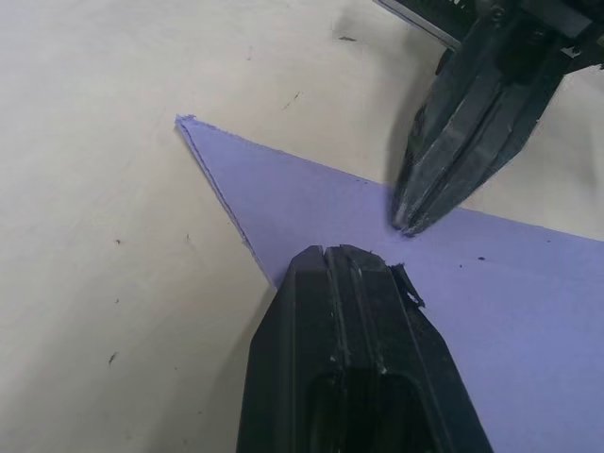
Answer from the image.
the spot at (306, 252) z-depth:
86mm
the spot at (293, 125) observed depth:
120mm
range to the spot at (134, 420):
75mm
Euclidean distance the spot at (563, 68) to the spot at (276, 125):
86mm
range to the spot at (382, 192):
116mm
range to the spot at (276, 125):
119mm
